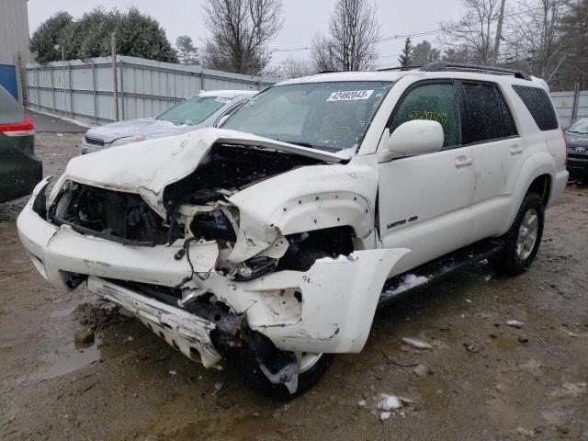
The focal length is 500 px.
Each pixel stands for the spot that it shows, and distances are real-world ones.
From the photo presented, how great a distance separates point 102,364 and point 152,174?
1346 mm

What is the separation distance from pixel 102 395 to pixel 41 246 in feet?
2.94

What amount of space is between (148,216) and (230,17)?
63.3 ft

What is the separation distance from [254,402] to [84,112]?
18.8 metres

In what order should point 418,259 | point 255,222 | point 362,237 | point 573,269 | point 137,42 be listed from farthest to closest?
1. point 137,42
2. point 573,269
3. point 418,259
4. point 362,237
5. point 255,222

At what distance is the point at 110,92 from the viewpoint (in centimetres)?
1656

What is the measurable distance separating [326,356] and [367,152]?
47.5 inches

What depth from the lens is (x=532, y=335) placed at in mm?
3656

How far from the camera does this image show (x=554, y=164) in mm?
4805

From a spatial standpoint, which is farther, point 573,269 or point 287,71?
point 287,71

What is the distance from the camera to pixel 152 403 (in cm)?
269

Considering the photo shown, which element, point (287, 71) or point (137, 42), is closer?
point (137, 42)

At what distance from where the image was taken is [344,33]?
18.8 meters

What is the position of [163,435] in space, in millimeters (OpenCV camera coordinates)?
(-647, 1064, 2453)

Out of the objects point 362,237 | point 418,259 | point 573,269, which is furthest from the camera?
point 573,269

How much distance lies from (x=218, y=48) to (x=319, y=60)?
18.7 feet

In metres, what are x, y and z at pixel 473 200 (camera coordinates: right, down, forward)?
(1.39, -0.15, 3.84)

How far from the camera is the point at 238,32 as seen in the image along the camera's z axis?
20.6 m

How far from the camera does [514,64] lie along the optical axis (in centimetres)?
2511

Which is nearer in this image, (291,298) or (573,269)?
(291,298)

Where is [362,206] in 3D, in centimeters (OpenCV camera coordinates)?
(38, -8, 278)

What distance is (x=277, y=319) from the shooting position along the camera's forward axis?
2.29 metres

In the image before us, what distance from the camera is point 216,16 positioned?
66.9ft
